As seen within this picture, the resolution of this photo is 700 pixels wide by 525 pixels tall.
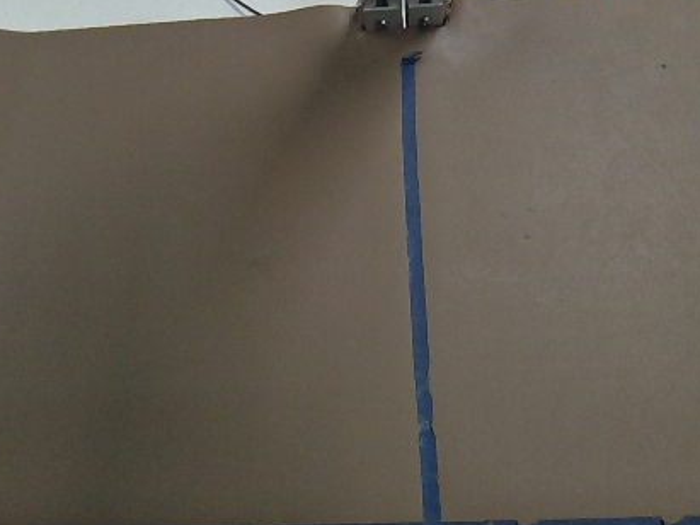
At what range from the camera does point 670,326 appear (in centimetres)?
47.7

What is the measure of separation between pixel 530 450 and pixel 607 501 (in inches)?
1.94

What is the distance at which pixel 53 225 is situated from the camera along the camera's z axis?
55.7cm

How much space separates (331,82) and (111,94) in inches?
6.69

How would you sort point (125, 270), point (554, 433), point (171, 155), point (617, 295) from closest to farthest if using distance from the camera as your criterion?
point (554, 433) → point (617, 295) → point (125, 270) → point (171, 155)

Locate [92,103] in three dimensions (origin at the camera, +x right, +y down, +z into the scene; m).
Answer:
(-0.197, -0.122, 0.606)

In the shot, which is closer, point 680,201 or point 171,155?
point 680,201

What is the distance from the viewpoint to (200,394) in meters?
0.487

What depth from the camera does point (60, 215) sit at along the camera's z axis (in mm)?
561

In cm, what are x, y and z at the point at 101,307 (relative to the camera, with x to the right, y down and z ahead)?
(-16.5, 3.0, 52.3)

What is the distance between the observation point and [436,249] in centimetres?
51.8

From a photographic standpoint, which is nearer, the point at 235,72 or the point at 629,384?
the point at 629,384

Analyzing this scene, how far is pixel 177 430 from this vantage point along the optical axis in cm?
47.8

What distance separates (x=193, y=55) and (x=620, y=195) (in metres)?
0.338

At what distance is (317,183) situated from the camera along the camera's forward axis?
1.810 feet

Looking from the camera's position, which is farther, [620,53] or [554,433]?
[620,53]

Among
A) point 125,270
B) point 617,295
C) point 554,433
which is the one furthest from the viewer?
point 125,270

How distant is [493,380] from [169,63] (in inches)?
13.84

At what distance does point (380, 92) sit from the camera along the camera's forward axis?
583 mm

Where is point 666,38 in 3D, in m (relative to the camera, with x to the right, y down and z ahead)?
(0.233, -0.164, 0.579)

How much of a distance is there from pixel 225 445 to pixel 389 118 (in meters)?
0.258

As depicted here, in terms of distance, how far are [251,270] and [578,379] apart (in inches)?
8.66

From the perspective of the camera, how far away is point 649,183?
52.5cm
